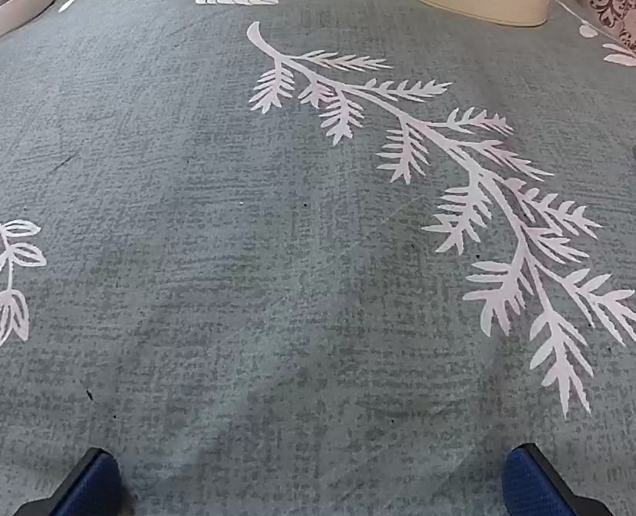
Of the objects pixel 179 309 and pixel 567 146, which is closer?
pixel 179 309

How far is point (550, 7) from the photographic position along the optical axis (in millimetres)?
357

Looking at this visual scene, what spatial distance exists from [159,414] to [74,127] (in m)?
0.17

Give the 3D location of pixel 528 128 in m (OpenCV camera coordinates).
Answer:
(0.100, -0.064, 0.206)

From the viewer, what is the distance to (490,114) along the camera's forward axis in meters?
0.21

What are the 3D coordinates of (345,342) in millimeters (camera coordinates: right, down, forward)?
(8, 23, 128)

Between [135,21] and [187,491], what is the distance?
33.1 cm

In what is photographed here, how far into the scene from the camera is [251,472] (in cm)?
10.4

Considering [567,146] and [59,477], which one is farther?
[567,146]

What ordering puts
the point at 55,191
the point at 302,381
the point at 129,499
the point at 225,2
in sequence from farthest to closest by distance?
the point at 225,2 → the point at 55,191 → the point at 302,381 → the point at 129,499

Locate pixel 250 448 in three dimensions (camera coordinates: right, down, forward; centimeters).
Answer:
(-1.6, 4.6, 10.8)

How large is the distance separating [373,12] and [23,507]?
33.6cm

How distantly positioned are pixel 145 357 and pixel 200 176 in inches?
3.16

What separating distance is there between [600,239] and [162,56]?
25.0 centimetres

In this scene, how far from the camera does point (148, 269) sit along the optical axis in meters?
0.15

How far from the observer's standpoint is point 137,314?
13.6 cm

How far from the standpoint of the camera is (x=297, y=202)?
6.56 inches

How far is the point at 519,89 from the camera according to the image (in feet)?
0.76

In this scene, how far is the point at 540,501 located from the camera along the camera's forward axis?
0.08m

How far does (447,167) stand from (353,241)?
0.06 m

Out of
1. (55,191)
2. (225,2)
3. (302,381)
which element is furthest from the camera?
(225,2)

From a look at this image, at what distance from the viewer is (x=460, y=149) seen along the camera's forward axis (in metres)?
0.19

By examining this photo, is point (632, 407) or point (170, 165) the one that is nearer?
point (632, 407)
